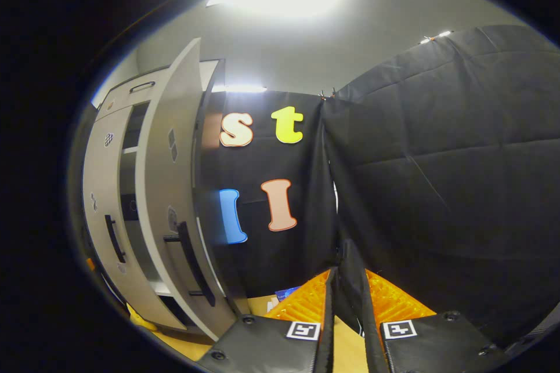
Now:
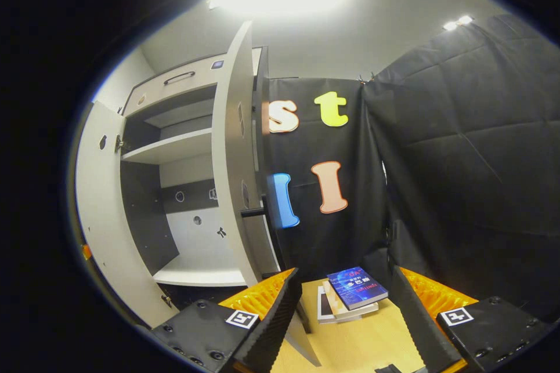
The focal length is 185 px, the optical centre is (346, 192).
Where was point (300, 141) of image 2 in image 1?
[252, 156]
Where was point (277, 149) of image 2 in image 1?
[226, 164]
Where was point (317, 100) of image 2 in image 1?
[274, 115]
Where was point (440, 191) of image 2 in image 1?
[387, 213]
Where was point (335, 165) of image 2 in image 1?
[285, 183]
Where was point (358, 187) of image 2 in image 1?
[308, 206]
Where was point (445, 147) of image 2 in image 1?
[394, 170]
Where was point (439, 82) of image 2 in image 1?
[394, 102]
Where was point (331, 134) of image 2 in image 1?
[284, 151]
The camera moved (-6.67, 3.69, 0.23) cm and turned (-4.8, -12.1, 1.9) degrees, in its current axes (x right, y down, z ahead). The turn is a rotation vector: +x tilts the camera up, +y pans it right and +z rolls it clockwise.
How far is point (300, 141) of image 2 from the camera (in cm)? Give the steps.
Match in image 1: (252, 156)
Lens distortion: too large to triangulate
Estimated depth ≈ 96.3 cm
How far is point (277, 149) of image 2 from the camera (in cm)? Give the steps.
Match in image 1: (226, 164)
Lens distortion: too large to triangulate
Estimated depth ≈ 90.4 cm
